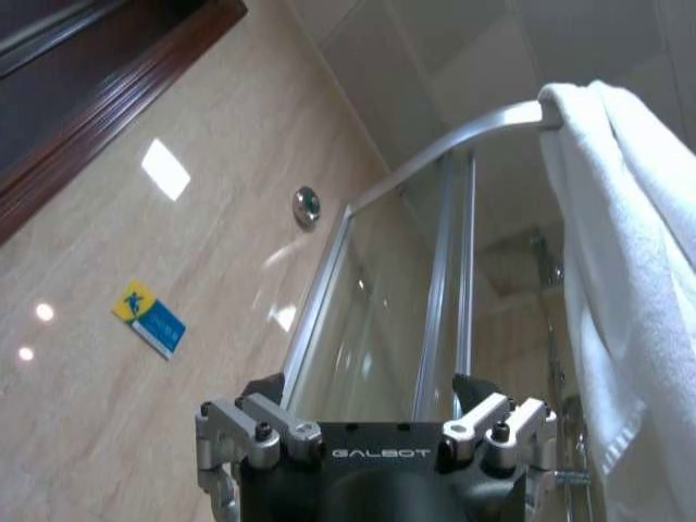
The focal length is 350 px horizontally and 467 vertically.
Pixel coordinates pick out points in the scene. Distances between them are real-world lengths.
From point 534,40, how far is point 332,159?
2.230 ft

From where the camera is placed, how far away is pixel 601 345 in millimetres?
465

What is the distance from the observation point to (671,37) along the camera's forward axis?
3.243 feet

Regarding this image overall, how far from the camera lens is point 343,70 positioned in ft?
4.218

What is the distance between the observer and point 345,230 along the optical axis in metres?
1.121

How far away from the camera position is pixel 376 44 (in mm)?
1207

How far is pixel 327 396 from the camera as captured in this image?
0.862 m

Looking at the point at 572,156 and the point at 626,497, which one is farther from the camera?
the point at 572,156

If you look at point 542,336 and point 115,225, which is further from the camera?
point 542,336

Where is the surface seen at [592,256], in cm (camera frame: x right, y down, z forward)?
(35.7, -1.1, 52.5)

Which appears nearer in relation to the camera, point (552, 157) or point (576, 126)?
point (576, 126)

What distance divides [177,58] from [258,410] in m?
0.915

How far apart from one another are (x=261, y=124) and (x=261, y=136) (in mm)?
31

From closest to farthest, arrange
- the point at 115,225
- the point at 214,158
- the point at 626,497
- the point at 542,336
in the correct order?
the point at 626,497, the point at 115,225, the point at 214,158, the point at 542,336

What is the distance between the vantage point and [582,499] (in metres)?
1.043

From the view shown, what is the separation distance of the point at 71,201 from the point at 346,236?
0.683m

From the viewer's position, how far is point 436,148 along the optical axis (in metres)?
0.973

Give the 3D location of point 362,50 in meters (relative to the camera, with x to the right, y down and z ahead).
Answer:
(0.039, -0.558, 1.231)

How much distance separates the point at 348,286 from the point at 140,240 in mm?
546

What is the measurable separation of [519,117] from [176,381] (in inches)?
34.22

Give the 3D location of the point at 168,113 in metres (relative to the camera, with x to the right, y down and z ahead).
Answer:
(-0.415, -0.258, 0.804)

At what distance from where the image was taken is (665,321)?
0.384 m

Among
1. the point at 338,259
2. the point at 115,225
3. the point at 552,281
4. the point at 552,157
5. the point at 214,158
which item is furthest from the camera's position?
the point at 552,281
